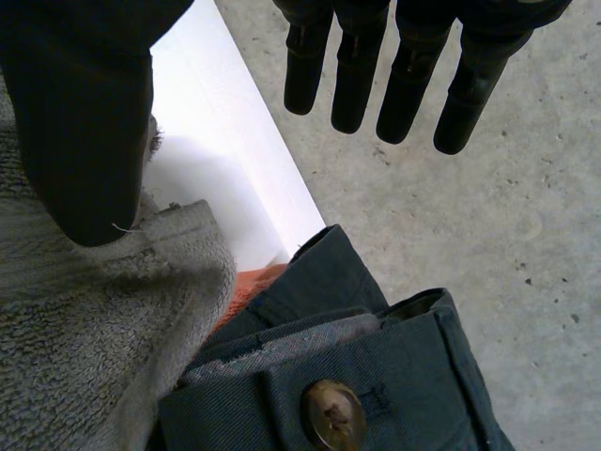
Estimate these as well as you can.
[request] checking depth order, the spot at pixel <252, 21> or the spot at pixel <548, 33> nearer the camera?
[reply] the spot at pixel <548, 33>
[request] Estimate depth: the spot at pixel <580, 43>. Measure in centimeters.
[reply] 39.8 cm
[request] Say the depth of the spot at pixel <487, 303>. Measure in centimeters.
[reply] 52.2 cm
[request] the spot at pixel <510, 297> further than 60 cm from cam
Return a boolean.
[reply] false
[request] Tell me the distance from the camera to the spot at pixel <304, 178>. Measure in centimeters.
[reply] 53.7 cm
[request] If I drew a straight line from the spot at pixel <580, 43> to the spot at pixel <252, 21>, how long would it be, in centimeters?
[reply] 38.0 cm
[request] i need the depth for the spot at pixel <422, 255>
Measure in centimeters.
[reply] 52.6 cm
